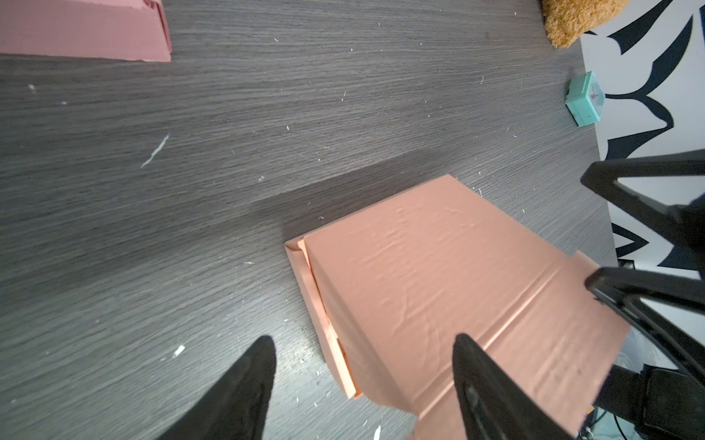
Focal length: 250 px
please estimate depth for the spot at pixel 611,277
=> around 109 mm
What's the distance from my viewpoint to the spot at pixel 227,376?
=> around 71 mm
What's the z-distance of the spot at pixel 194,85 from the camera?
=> around 162 mm
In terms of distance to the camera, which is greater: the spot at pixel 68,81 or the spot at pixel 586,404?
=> the spot at pixel 68,81
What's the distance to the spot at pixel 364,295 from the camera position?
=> around 129 mm
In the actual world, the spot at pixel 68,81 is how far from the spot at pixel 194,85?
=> around 58 mm
